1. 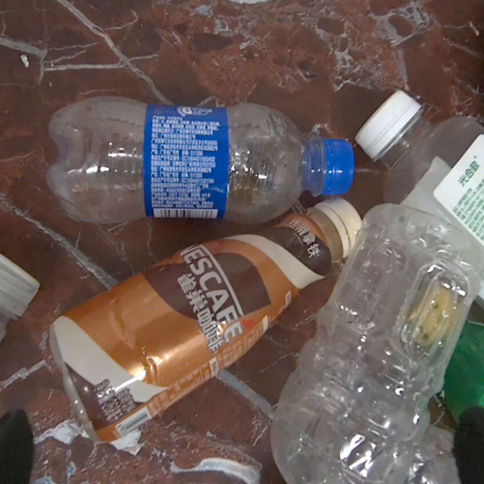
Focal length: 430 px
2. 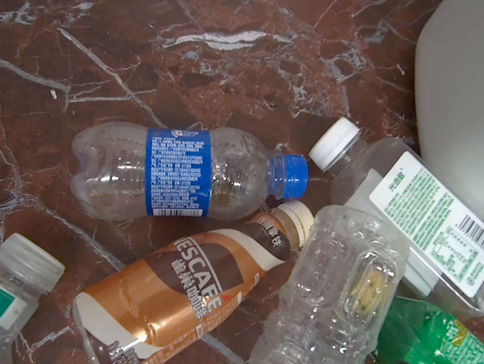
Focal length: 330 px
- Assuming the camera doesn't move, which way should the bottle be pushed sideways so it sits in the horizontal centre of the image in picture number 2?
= right
